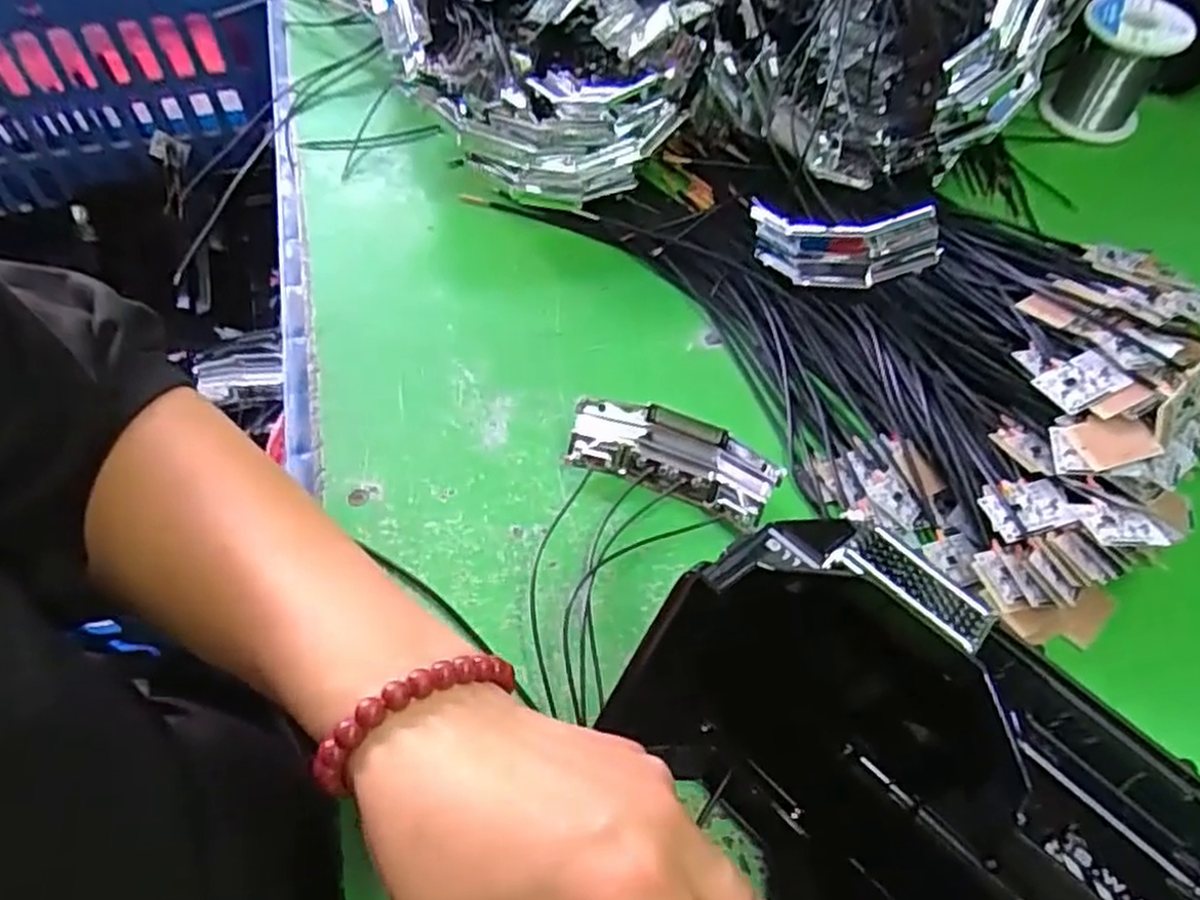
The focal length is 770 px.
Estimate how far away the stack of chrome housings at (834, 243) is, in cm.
39.7
